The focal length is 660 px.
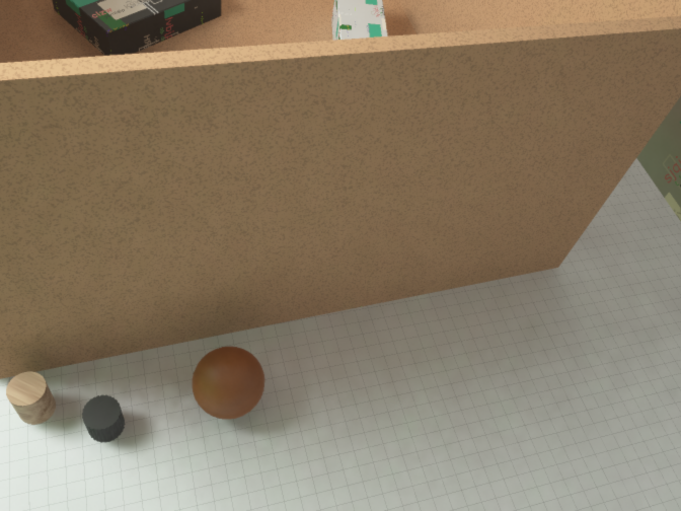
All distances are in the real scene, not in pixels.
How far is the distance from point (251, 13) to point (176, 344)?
0.358 metres

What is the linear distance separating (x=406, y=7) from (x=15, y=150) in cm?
49.5

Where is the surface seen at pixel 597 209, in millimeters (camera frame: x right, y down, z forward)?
(177, -32, 454)

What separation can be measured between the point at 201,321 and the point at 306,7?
37.8 centimetres

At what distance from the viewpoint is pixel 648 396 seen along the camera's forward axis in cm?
45.6

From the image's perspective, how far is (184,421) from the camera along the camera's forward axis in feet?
1.316

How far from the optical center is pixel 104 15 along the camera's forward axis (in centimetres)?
55.8

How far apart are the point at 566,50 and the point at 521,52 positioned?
2.6 cm

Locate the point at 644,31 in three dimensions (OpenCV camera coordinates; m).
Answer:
(0.148, -0.109, 0.320)

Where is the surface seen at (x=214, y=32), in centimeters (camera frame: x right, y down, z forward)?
(-11.6, -20.5, 61.4)

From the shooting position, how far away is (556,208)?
17.16 inches

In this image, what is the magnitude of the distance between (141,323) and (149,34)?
0.980 feet

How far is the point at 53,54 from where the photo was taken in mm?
566

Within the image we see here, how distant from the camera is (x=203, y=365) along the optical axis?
38.4 cm

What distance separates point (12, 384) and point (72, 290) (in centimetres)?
7.0

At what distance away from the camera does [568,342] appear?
18.62 inches

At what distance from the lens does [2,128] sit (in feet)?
0.840

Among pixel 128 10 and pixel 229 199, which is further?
pixel 128 10

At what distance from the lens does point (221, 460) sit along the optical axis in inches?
15.37
